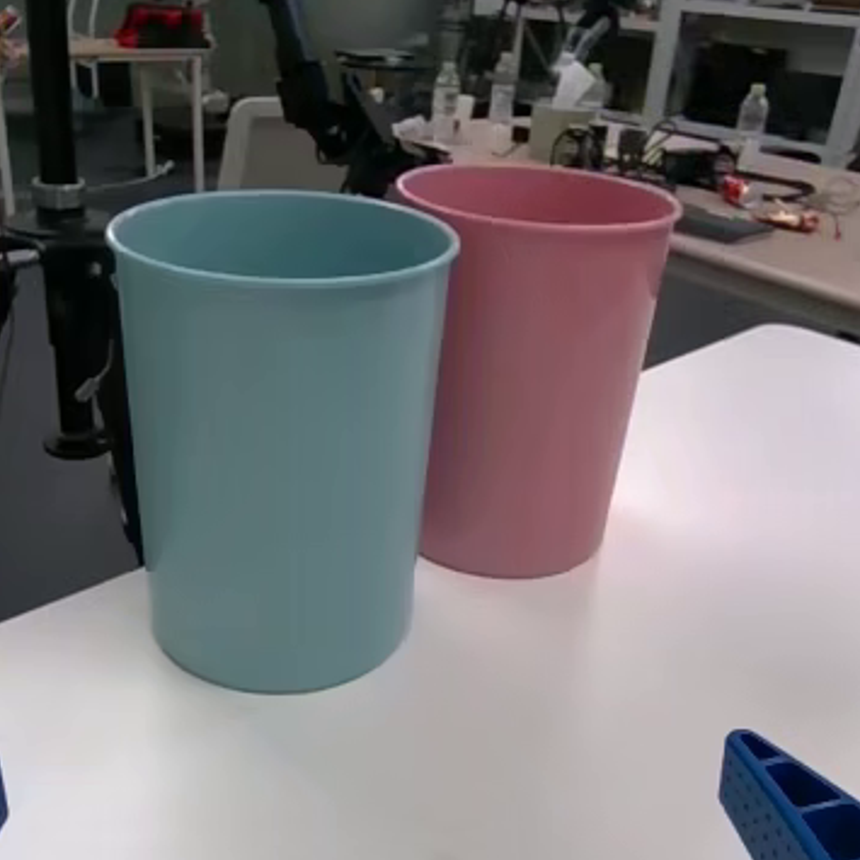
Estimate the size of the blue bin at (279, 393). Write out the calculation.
Physical size ≈ 26.8 cm
Edges: (283, 192), (283, 691)
Size in pixels = 691 - 192 = 499 px
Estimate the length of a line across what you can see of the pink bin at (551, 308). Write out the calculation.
Physical size ≈ 26.3 cm
Edges: (539, 168), (539, 575)
Size in pixels = 575 - 168 = 407 px
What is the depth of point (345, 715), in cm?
48.7
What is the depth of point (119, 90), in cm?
633.9
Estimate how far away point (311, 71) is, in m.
0.727
